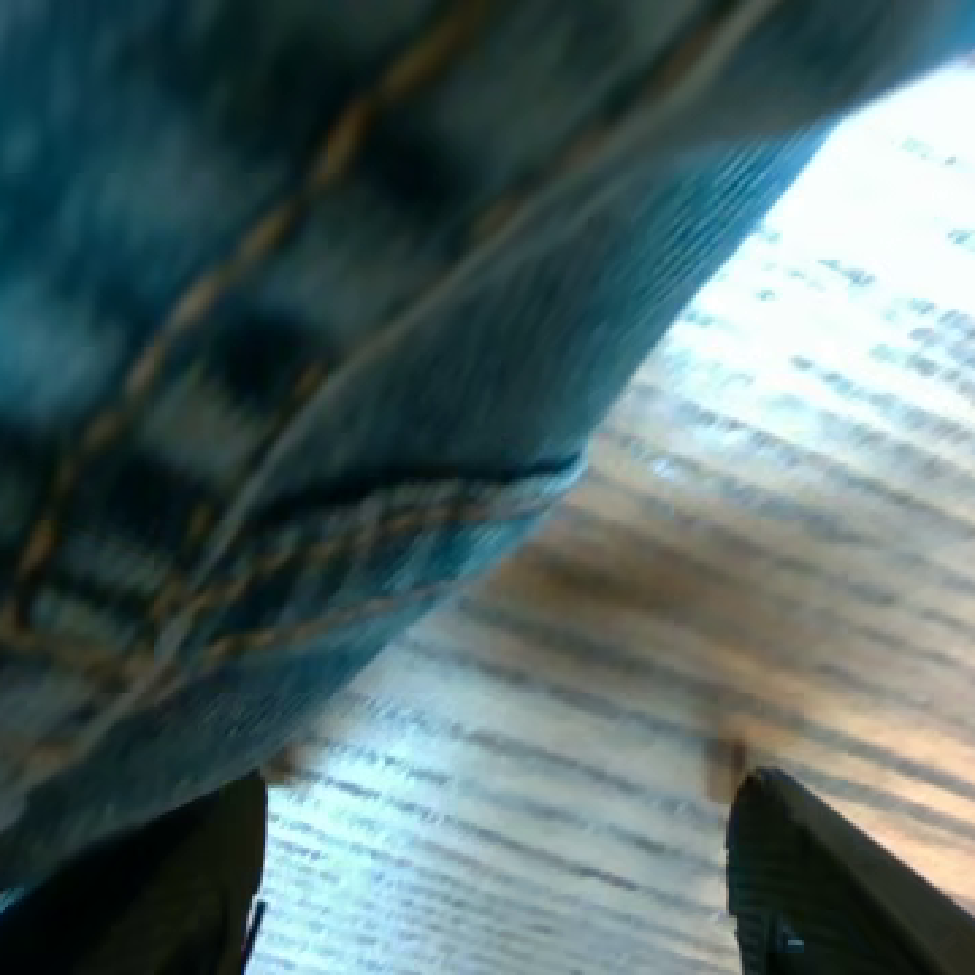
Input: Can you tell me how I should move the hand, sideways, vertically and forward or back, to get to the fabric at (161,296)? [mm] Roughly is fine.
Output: 28 millimetres to the left, 54 millimetres up and 2 millimetres forward.
